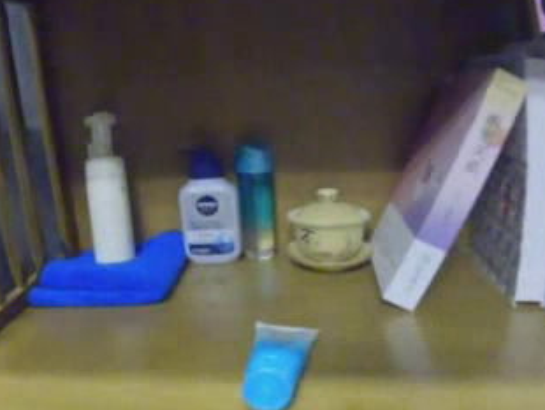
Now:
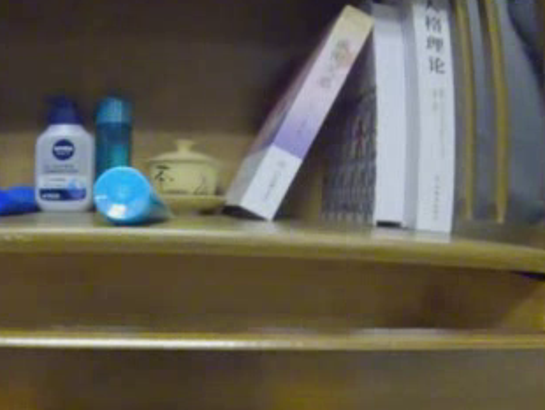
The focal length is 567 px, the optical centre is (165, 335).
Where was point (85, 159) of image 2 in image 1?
[230, 212]
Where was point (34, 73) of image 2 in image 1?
[164, 108]
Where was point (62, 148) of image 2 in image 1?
[205, 204]
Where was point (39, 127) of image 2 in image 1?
[180, 179]
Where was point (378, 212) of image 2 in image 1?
[519, 296]
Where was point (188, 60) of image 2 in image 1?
[328, 93]
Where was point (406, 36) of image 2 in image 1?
out of view
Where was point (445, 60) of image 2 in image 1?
out of view
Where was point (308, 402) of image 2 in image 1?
out of view
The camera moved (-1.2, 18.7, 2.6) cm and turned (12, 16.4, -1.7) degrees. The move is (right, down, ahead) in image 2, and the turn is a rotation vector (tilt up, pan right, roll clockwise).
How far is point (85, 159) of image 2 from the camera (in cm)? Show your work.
Match in image 1: (230, 212)
Lens distortion: too large to triangulate
Depth ~ 55.3 cm
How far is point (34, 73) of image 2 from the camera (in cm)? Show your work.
Match in image 1: (164, 108)
Lens distortion: too large to triangulate
Depth ~ 56.1 cm
